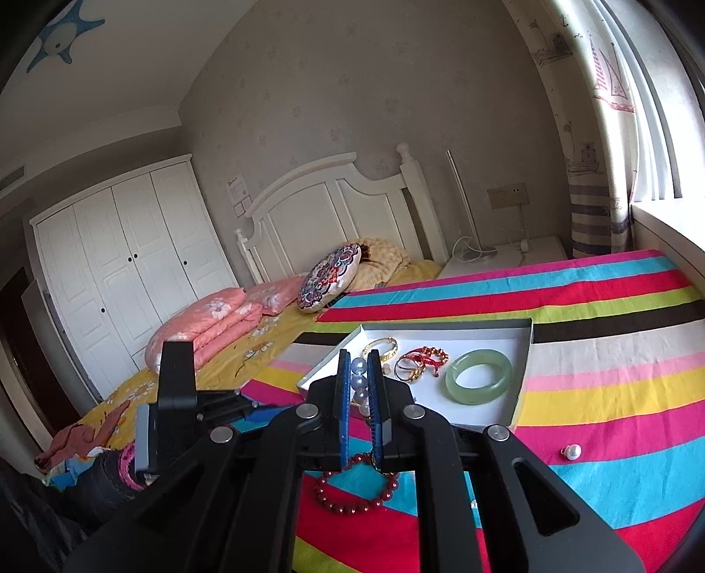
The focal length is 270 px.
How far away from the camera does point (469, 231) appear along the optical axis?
3.788ft

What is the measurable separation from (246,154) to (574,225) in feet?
6.530

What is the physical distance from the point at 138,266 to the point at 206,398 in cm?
223.5

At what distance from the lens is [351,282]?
3.827 ft

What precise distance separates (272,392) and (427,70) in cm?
132.6

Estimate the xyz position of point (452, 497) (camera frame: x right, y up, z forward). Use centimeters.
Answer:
(2.1, -4.4, 4.3)

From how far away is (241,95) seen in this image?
146.4 cm

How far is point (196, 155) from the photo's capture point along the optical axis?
203.7 centimetres

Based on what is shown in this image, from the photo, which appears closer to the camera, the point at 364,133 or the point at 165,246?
the point at 364,133

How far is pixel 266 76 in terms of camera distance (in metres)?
1.295

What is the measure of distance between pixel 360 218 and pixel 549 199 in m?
0.949

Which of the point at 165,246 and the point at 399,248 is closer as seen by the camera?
the point at 399,248

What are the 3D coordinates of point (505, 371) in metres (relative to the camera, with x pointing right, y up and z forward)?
(0.162, -0.086, 0.253)

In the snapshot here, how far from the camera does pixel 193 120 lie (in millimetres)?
1861

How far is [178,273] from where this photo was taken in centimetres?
203.0

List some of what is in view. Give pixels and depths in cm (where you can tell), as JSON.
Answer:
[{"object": "folded pink quilt", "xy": [206, 325], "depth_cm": 125.1}, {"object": "tray", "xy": [525, 352]}]

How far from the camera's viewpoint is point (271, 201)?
1688 mm

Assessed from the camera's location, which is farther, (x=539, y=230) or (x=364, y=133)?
(x=364, y=133)
